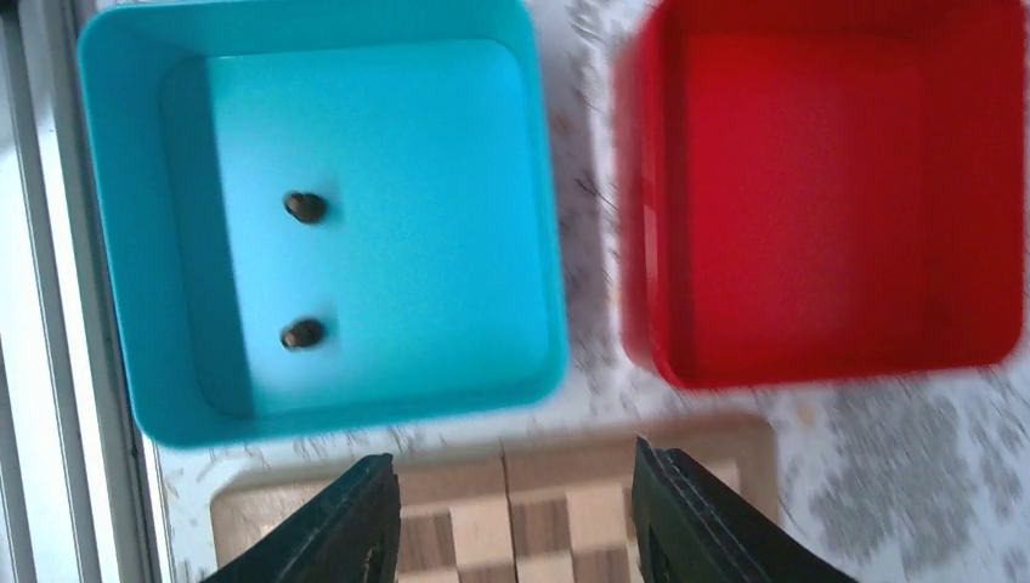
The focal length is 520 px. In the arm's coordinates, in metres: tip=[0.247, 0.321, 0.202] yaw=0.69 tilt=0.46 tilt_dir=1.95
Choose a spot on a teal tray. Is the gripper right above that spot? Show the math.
Teal tray: pixel (358, 102)
Spot straight below the gripper: (480, 357)
Error right in the picture: about -0.062 m
Error up in the picture: about 0.133 m
Picture right, in the arm's axes = (cos(yaw), sin(yaw)) = (cos(0.69), sin(0.69)) = (0.771, 0.637)
Picture up, in the arm's axes = (-sin(yaw), cos(yaw)) = (-0.637, 0.771)
Move = error right * picture right + error up * picture up = -0.062 * (0.771, 0.637) + 0.133 * (-0.637, 0.771) = (-0.133, 0.063) m
Goal = tip + move = (0.247, 0.321) + (-0.133, 0.063) = (0.114, 0.384) m
Distance to move = sqrt((-0.133)^2 + 0.063^2) = 0.147 m
Lined up (within 0.02 m)? 0.147 >= 0.02, so no
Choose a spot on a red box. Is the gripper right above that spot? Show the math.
Red box: pixel (820, 122)
Spot straight below the gripper: (480, 357)
Error right in the picture: about 0.189 m
Error up in the picture: about 0.127 m
Picture right, in the arm's axes = (cos(yaw), sin(yaw)) = (cos(0.69), sin(0.69)) = (0.771, 0.637)
Picture up, in the arm's axes = (-sin(yaw), cos(yaw)) = (-0.637, 0.771)
Move = error right * picture right + error up * picture up = 0.189 * (0.771, 0.637) + 0.127 * (-0.637, 0.771) = (0.065, 0.218) m
Goal = tip + move = (0.247, 0.321) + (0.065, 0.218) = (0.312, 0.539) m
Distance to move = sqrt(0.065^2 + 0.218^2) = 0.227 m
Lined up (within 0.02 m)? 0.227 >= 0.02, so no
